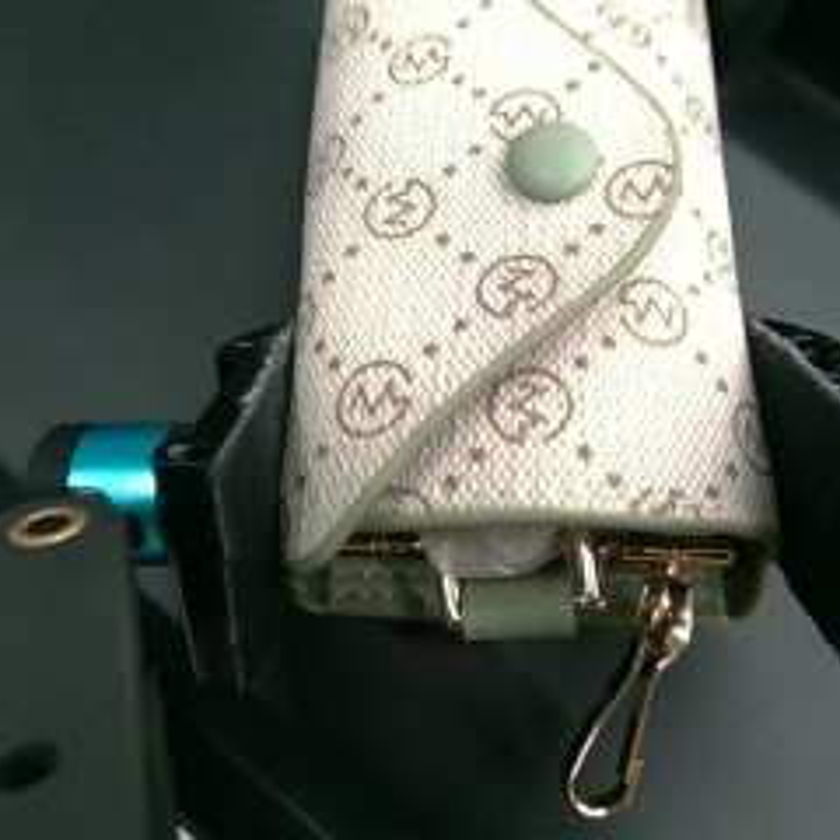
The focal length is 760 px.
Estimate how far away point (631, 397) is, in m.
0.08
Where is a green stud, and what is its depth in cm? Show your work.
Location: (551, 162)
Opposite edges: (505, 162), (600, 162)
Size in pixels = 600 - 505 = 95 px
Actual size: about 1.1 cm
Distance = focal length * actual size / size in pixels = 760 * 1.1 / 95 = 8.8 cm
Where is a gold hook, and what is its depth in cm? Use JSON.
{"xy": [666, 607], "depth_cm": 8.5}
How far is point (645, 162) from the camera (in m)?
0.10
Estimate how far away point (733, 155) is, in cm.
13.9
